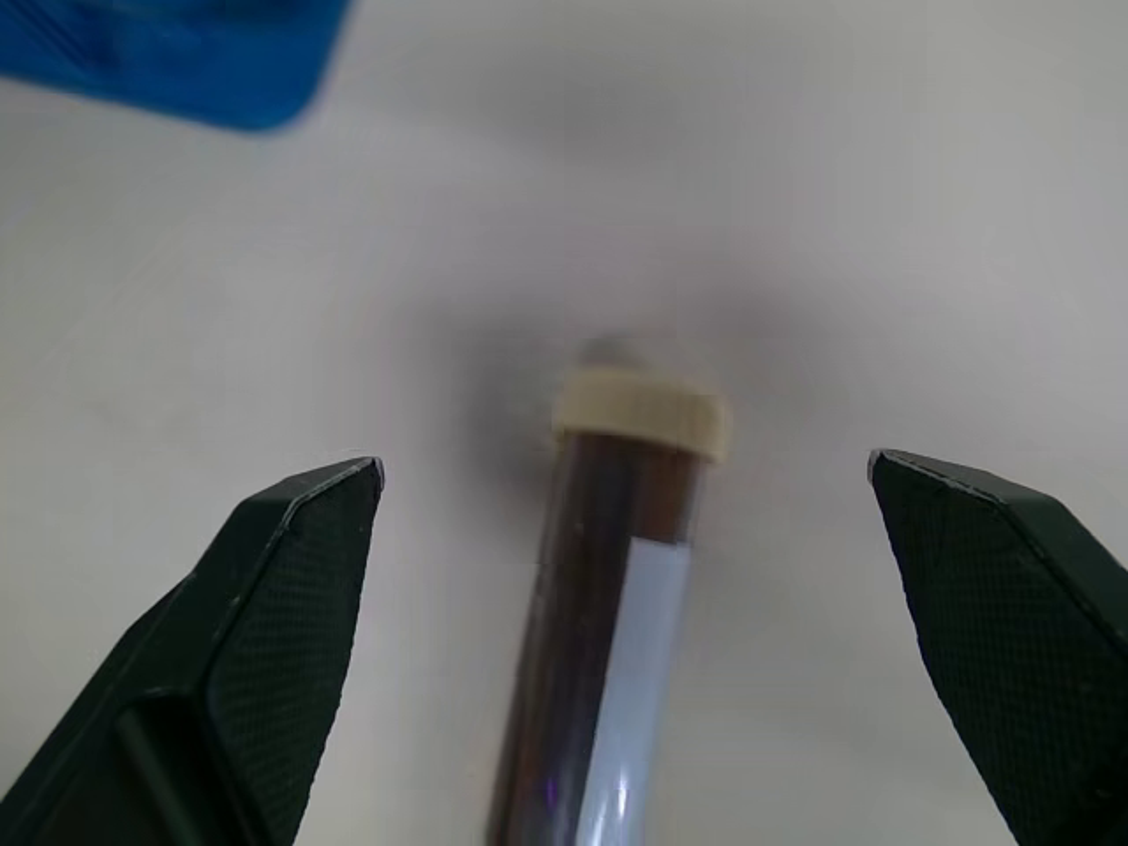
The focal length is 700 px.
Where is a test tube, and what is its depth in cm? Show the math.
Position in the image: (640, 432)
Edge pixels: (533, 601), (677, 624)
Span in the image = √((677 − 533)² + (624 − 601)²) = 146 px
Real span ≈ 2.8 cm
Distance from the camera = focal length × real span / span in the image = 700 × 2.8 / 146 = 13.4 cm
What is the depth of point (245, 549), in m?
0.068
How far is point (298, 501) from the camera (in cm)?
7.5
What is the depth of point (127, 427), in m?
0.163
